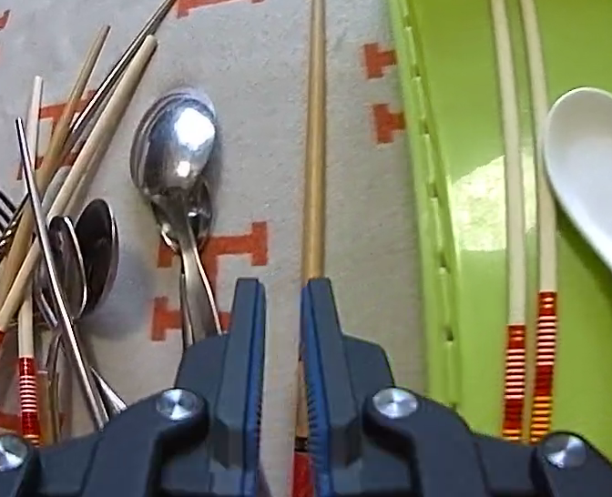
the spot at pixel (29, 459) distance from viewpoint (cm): 6.8
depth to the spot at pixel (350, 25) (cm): 21.7
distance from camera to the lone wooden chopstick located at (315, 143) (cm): 20.4
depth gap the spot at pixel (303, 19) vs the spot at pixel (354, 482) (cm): 15.1
